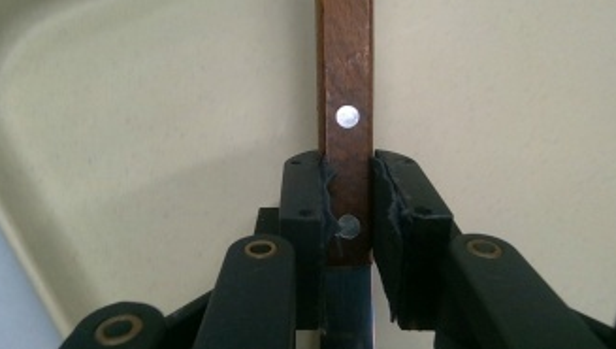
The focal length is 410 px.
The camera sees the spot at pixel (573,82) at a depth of 15.0 cm.
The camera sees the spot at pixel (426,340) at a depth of 11.7 cm.
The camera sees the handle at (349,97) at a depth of 9.3 cm.
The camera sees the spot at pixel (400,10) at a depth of 14.1 cm.
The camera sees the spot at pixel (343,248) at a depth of 9.4 cm.
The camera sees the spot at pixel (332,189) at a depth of 9.3 cm.
